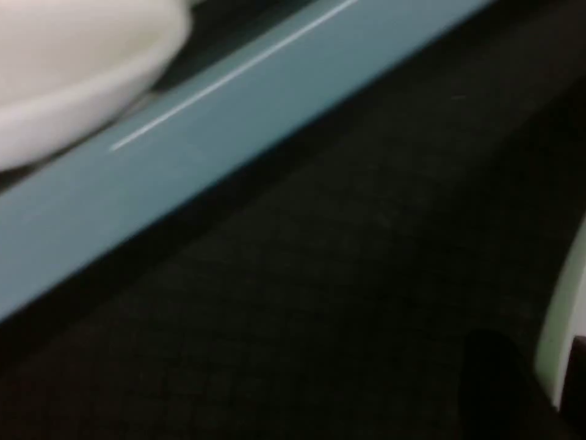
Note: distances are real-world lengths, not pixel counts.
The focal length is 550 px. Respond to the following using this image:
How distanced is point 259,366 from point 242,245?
39 mm

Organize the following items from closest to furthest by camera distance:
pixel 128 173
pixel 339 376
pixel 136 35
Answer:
pixel 128 173, pixel 136 35, pixel 339 376

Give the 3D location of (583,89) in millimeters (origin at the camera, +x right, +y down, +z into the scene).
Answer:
(100, -45, 186)

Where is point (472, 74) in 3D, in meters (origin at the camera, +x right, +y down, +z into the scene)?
(0.058, -0.047, 0.176)

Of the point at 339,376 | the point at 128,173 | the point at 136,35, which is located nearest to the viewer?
the point at 128,173

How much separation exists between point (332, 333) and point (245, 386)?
0.03 m

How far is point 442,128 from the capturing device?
17.7 centimetres

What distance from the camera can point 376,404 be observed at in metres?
0.18

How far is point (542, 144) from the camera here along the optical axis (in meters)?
0.18

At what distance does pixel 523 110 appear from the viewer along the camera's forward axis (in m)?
0.18

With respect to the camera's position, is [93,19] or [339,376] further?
[339,376]

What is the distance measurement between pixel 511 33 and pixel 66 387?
0.17 m

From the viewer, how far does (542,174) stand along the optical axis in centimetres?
18.7

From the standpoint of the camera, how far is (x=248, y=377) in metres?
0.17

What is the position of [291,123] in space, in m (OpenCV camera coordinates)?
(0.000, -0.014, 0.078)

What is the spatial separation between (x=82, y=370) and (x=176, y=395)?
2.8 centimetres

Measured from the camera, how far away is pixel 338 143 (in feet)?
0.56

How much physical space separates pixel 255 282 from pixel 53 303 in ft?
0.19

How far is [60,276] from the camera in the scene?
7.5 cm

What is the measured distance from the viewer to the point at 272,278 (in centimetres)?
17.2

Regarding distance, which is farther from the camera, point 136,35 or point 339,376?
point 339,376

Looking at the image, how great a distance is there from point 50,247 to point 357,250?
0.11 meters

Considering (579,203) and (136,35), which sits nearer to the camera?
(136,35)
